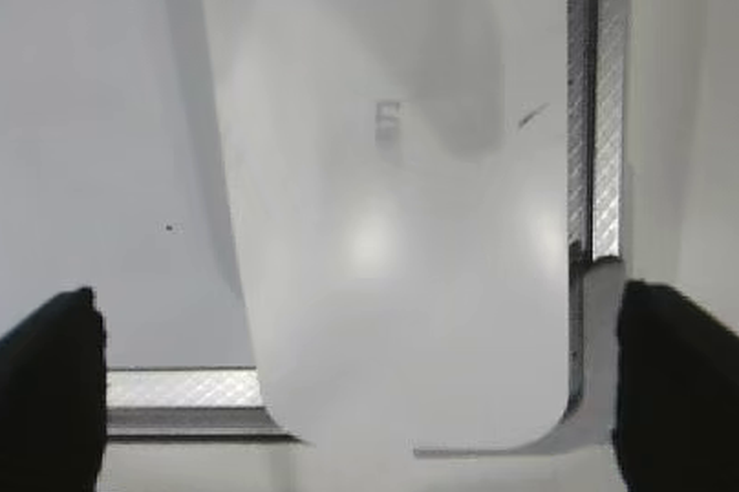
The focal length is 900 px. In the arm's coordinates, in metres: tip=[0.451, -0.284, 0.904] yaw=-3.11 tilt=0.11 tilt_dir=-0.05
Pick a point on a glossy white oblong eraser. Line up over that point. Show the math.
Glossy white oblong eraser: pixel (388, 101)
Spot straight below the gripper: (379, 188)
Offset right in the image ≈ 0.002 m
Offset up in the image ≈ 0.016 m
Image right, in the arm's axes = (cos(yaw), sin(yaw)) = (cos(-3.11), sin(-3.11)) = (-1.000, -0.032)
Image up, in the arm's axes = (-sin(yaw), cos(yaw)) = (0.032, -1.000)
Move = offset right × image right + offset up × image up = 0.002 × (-1.000, -0.032) + 0.016 × (0.032, -1.000) = (-0.001, -0.016) m
Target = tip + move = (0.451, -0.284) + (-0.001, -0.016) = (0.450, -0.300) m
Length of the move = √((-0.001)² + (-0.016)²) = 0.016 m
Lined up already (within 0.02 m)? 0.016 < 0.02, so yes
